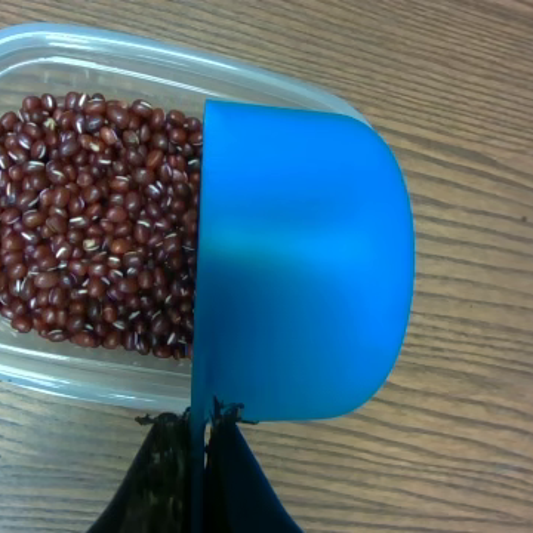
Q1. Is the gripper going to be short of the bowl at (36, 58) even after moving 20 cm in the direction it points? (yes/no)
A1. No

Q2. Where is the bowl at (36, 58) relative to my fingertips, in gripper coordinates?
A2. Left 56 mm, up 67 mm, forward 95 mm

